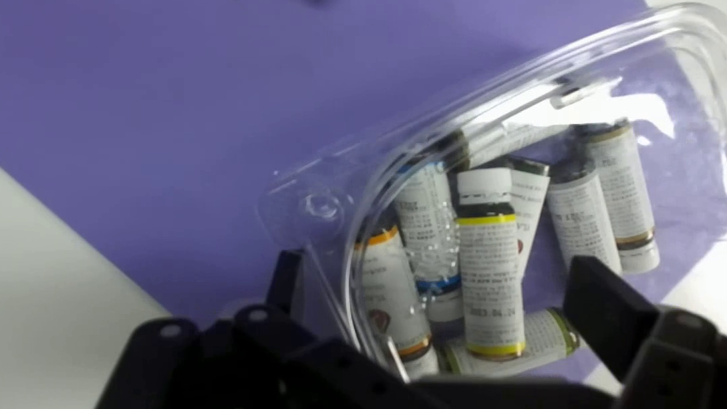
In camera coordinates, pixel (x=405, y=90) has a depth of 21.5 centimeters.
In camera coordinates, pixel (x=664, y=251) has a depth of 27.1 centimeters.
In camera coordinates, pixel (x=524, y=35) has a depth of 22.6 centimeters.
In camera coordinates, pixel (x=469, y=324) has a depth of 20.2 centimeters.
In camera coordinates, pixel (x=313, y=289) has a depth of 21.3 centimeters.
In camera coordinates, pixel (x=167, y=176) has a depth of 19.5 centimeters.
